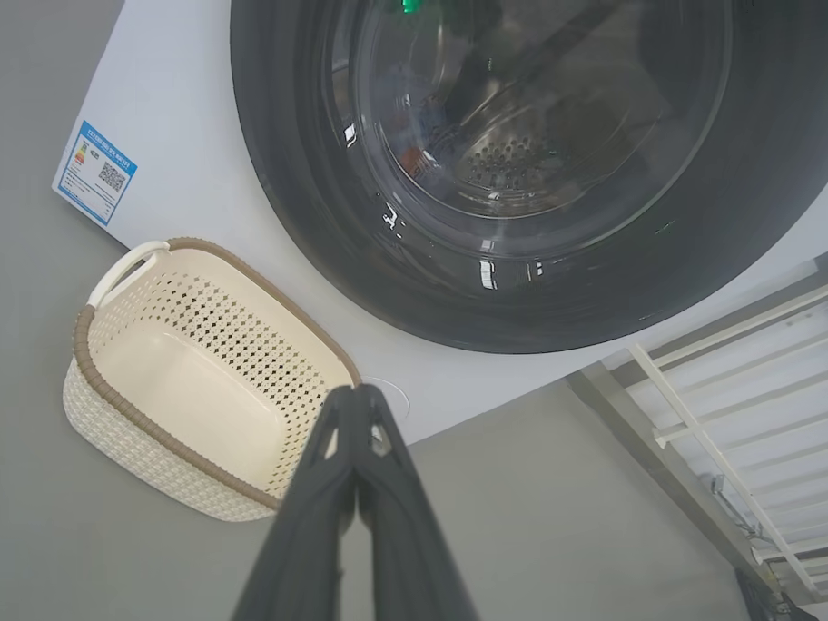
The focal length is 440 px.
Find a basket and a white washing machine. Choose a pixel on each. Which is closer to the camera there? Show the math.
Basket: pixel (208, 369), depth ~ 55.2 cm
White washing machine: pixel (515, 175), depth ~ 39.7 cm
Compare the depths: 39.7 < 55.2
Answer: white washing machine
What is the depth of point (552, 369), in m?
0.52
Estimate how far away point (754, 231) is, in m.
0.34
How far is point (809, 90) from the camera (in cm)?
28.0
